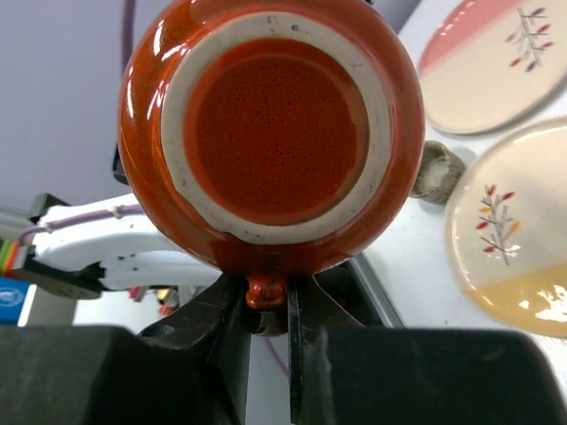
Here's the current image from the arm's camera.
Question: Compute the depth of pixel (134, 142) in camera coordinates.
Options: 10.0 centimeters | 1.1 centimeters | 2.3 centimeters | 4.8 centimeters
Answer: 10.0 centimeters

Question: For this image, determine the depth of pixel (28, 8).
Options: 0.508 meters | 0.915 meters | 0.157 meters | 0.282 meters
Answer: 0.508 meters

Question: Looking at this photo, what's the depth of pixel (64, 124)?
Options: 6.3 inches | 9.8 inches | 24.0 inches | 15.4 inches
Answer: 24.0 inches

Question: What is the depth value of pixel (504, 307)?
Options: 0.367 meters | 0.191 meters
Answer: 0.367 meters

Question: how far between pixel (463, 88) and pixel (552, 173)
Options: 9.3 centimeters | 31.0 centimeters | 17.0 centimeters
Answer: 17.0 centimeters

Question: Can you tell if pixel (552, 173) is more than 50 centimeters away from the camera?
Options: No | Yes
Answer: No

